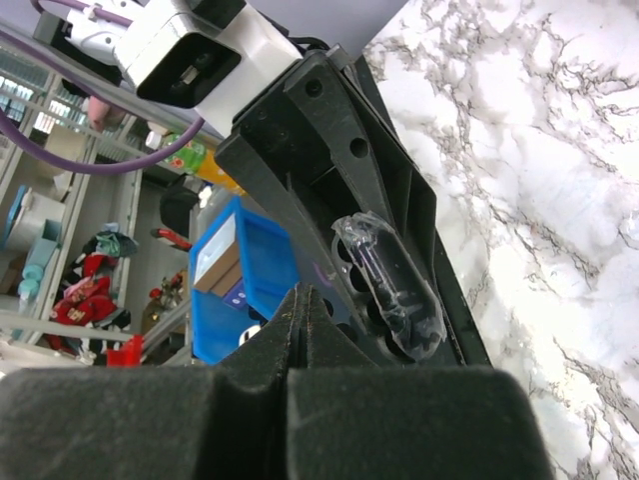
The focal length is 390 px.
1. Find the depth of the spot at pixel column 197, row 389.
4 centimetres
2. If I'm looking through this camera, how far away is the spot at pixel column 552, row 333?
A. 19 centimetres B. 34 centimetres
B. 34 centimetres
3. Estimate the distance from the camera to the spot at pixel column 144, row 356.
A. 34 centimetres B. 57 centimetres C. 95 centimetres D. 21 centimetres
C. 95 centimetres
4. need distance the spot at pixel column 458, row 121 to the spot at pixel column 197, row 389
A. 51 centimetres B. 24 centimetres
A. 51 centimetres
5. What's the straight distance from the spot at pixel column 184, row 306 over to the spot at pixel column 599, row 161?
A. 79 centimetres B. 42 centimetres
A. 79 centimetres
